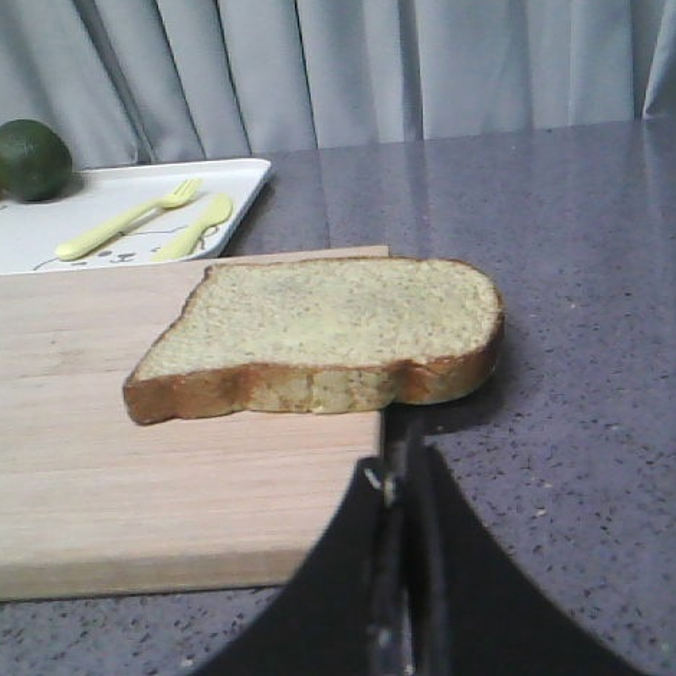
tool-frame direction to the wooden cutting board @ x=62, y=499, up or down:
Down.
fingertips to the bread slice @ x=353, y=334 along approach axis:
16.1 cm.
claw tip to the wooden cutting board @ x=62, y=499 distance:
16.1 cm.
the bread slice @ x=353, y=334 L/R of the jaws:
Left.
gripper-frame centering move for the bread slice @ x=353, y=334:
Left by 1.8 cm; down by 3.5 cm.
